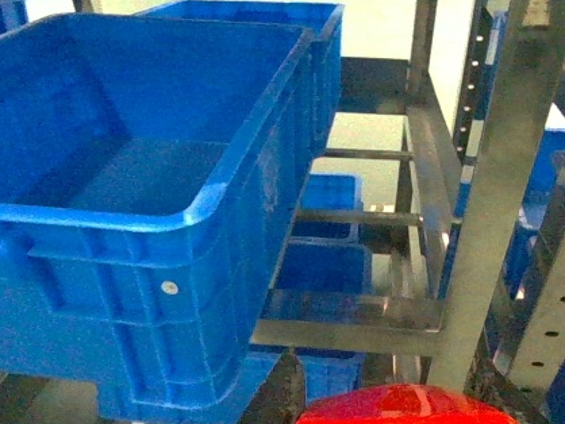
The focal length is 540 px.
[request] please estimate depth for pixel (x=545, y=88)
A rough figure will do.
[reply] About 31cm
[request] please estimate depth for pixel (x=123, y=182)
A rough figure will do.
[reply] About 67cm
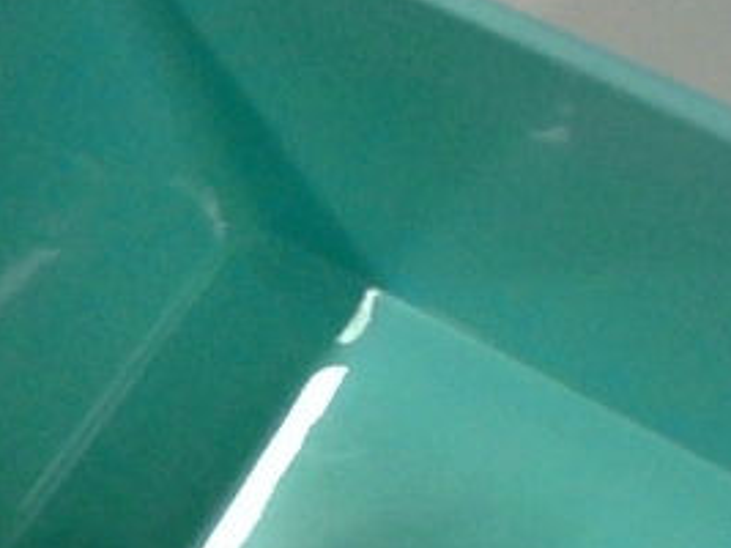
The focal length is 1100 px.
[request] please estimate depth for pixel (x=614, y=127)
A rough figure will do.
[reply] About 14cm
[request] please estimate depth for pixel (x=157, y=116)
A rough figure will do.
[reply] About 21cm
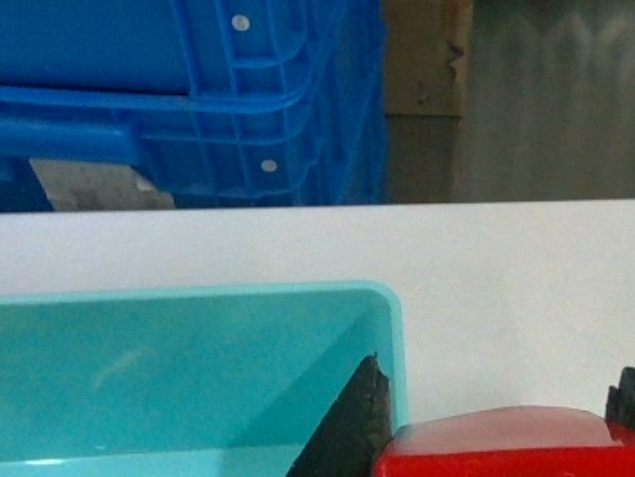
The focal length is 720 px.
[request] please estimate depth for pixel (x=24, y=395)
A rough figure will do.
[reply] About 31cm
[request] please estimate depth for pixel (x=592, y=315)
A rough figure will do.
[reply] About 38cm
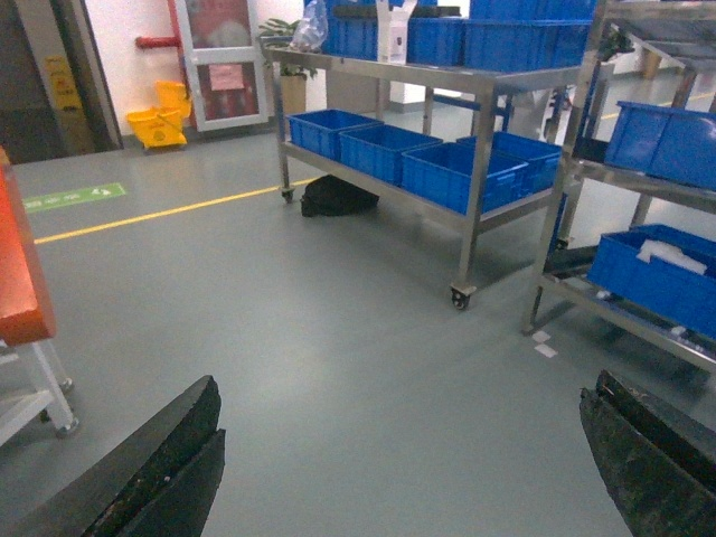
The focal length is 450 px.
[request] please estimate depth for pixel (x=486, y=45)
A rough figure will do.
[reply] About 171cm
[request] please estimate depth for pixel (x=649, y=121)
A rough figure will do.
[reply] About 123cm
